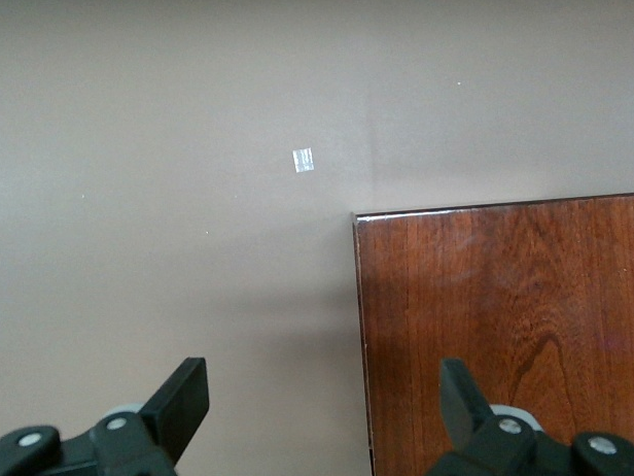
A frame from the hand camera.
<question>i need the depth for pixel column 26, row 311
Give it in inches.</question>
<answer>Pixel column 26, row 311 sits about 22.9 inches away.</answer>
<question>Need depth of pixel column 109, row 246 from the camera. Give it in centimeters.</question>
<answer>Approximately 56.7 centimeters.</answer>
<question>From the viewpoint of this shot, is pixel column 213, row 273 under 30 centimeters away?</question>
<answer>Nope.</answer>
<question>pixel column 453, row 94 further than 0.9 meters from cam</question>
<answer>Nope.</answer>
